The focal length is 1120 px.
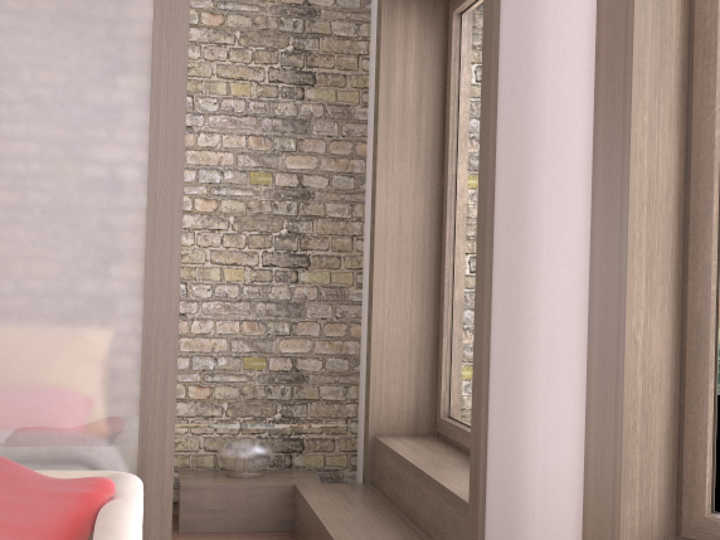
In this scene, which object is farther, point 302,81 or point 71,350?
point 302,81

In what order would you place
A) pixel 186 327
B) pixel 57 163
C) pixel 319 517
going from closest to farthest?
pixel 57 163 → pixel 319 517 → pixel 186 327

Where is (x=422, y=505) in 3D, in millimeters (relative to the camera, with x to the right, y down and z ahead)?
(263, 988, 4691)

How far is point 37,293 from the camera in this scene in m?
3.10

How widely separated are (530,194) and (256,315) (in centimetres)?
283

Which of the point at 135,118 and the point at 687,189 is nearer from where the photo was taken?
the point at 135,118

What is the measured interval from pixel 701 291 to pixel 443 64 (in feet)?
8.94

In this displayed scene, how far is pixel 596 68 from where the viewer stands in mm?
3222

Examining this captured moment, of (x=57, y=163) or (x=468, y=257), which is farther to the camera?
(x=468, y=257)

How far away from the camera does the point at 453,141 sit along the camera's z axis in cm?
565

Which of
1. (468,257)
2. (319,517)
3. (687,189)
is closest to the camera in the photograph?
(687,189)

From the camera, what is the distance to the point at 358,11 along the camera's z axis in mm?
6153

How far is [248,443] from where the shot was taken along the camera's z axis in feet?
18.9

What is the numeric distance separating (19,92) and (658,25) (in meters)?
1.85

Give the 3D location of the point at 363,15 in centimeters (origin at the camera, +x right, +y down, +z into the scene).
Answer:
(2, -141, 616)

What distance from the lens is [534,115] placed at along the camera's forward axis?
11.4ft

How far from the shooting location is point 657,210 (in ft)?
10.8

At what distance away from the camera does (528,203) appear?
3495 mm

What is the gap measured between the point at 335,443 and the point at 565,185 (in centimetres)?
315

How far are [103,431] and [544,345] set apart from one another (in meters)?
1.30

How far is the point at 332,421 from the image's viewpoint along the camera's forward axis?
612 centimetres

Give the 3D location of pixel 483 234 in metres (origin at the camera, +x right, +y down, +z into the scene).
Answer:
(0.43, -0.12, 3.86)

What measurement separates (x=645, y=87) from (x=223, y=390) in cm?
341
